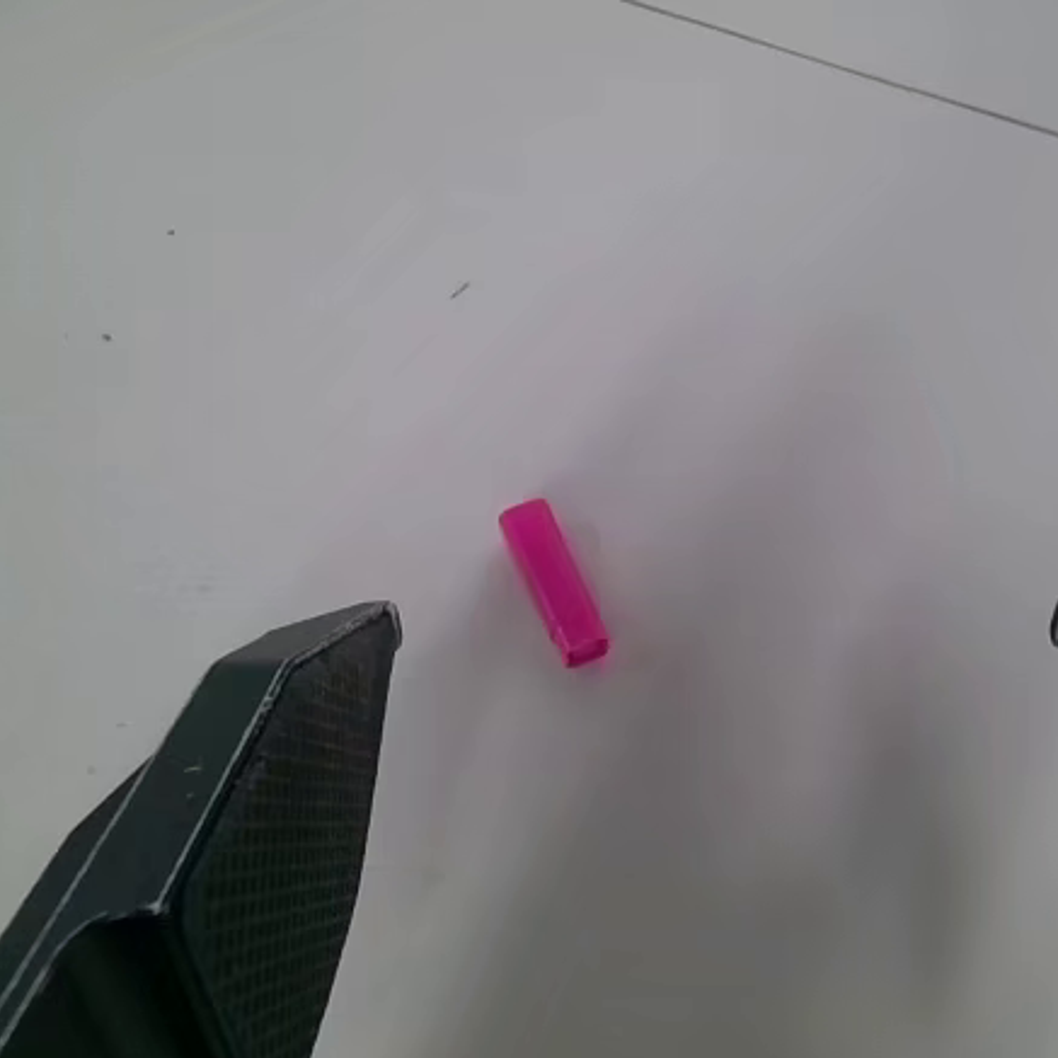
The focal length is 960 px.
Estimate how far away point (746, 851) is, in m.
0.15
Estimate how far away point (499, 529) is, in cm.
18.0
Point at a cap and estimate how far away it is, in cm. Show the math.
Pixel: (555, 582)
Endpoints: (517, 504), (592, 659)
Size in pixels = sqrt((592 - 517)^2 + (659 - 504)^2) = 172 px
Actual size ≈ 3.0 cm
Depth = focal length * actual size / size in pixels = 960 * 3.0 / 172 = 16.7 cm
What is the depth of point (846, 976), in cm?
13.8
